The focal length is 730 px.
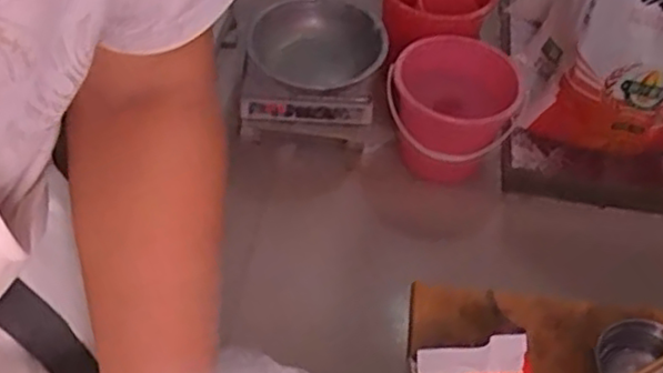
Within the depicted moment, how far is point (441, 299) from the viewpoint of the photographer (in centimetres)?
104.3

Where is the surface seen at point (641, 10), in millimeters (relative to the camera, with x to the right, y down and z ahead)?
(647, -364, 1538)

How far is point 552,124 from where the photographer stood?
1876mm

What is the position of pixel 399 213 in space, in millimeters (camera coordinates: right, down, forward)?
(177, 72, 1885)

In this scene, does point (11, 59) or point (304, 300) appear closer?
point (11, 59)

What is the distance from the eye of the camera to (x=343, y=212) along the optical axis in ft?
6.083

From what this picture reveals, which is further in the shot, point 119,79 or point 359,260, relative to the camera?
point 359,260

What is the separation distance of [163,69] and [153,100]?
0.67 inches

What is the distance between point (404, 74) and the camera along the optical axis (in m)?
1.781

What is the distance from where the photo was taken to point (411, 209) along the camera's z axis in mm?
1900

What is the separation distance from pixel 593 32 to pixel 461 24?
0.439m

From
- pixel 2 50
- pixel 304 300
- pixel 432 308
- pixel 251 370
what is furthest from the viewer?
pixel 304 300

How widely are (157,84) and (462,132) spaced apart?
1634 millimetres

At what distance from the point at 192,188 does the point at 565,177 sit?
155.3 cm

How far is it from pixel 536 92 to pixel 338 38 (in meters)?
0.531

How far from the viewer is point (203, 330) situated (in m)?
0.381

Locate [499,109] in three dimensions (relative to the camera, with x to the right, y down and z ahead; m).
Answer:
(0.393, -0.178, 1.716)

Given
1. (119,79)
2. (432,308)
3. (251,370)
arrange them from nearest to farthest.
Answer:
(119,79) → (251,370) → (432,308)

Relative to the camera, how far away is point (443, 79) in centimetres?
181.3

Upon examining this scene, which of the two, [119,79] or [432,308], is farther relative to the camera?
[432,308]

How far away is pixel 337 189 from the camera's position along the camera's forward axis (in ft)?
6.142

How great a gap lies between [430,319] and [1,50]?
0.824 meters

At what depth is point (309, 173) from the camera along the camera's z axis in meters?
1.875
